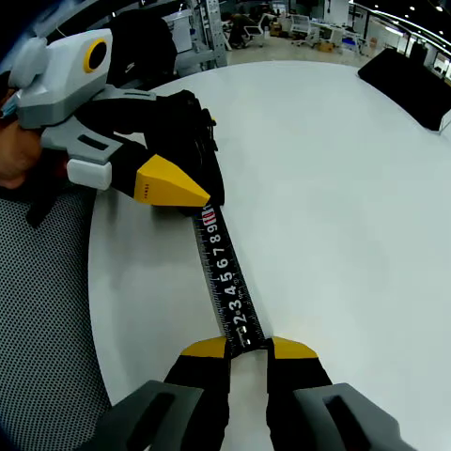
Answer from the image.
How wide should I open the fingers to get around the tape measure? 2 centimeters
